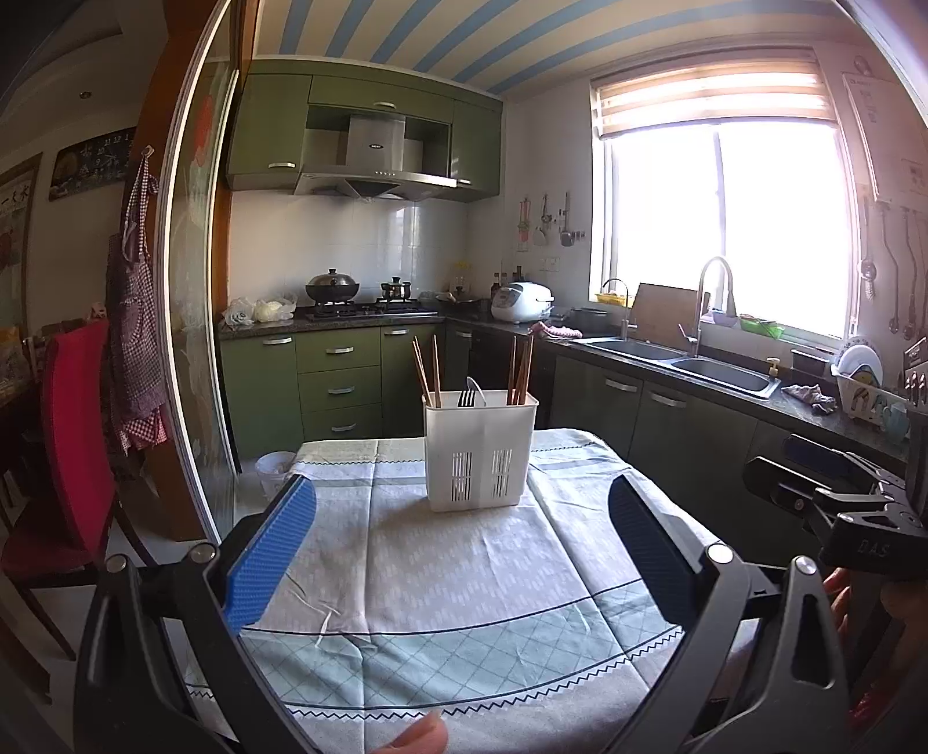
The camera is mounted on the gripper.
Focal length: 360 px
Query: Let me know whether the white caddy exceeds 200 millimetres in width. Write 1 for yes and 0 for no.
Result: 0
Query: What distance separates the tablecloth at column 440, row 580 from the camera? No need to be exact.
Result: 350 millimetres
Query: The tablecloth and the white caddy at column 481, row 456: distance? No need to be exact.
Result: 168 millimetres
